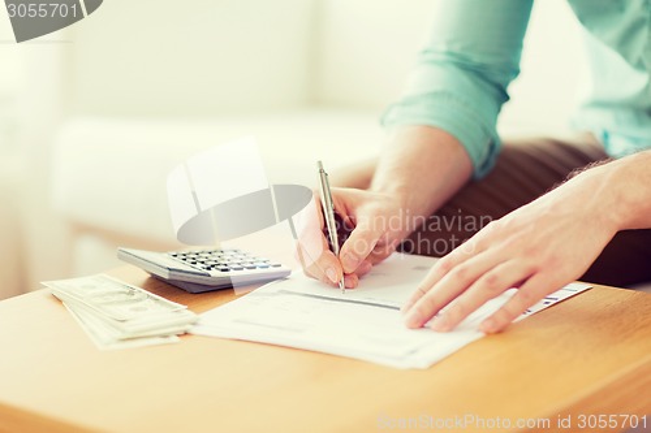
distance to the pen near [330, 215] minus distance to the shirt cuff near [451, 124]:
-30 cm.
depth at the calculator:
135 cm.
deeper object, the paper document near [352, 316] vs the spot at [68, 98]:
The spot at [68, 98].
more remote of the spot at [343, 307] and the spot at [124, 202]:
The spot at [124, 202].
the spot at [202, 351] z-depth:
119 cm.
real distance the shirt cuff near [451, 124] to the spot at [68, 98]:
94 cm.
